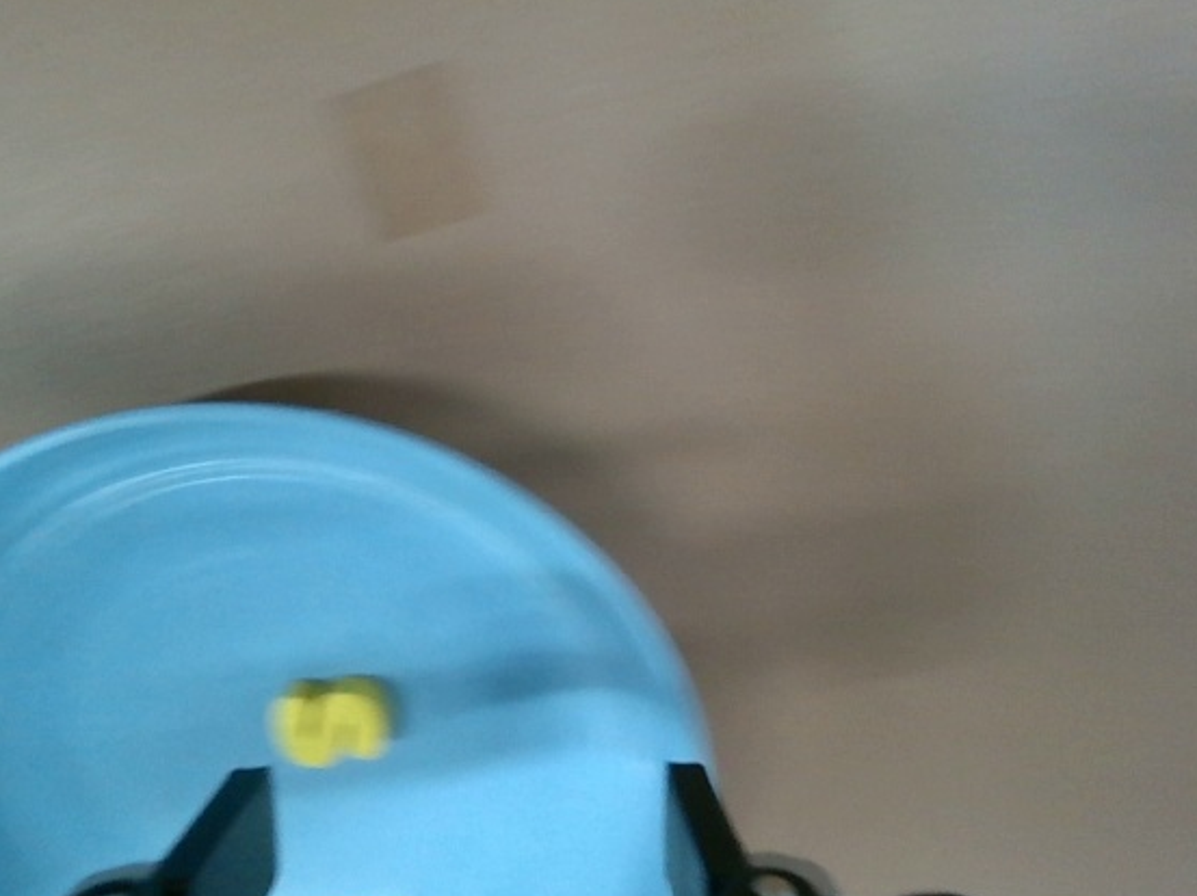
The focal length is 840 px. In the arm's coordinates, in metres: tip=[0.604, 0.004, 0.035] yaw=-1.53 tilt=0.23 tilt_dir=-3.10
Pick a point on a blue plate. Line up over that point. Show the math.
Blue plate: at (68, 643)
Going straight down, the gripper lands at: (479, 693)
Error right in the picture ≈ -0.094 m
Error up in the picture ≈ 0.016 m
Picture right, in the arm's axes = (cos(yaw), sin(yaw)) = (cos(-1.53), sin(-1.53)) = (0.041, -0.999)
Picture up, in the arm's axes = (-sin(yaw), cos(yaw)) = (0.999, 0.041)
Move = error right × picture right + error up × picture up = -0.094 × (0.041, -0.999) + 0.016 × (0.999, 0.041) = (0.012, 0.095) m
Goal = tip + move = (0.604, 0.004) + (0.012, 0.095) = (0.616, 0.099) m
Length of the move = √(0.012² + 0.095²) = 0.096 m
Lined up before the move (within 0.02 m)? 0.096 ≥ 0.02, so no
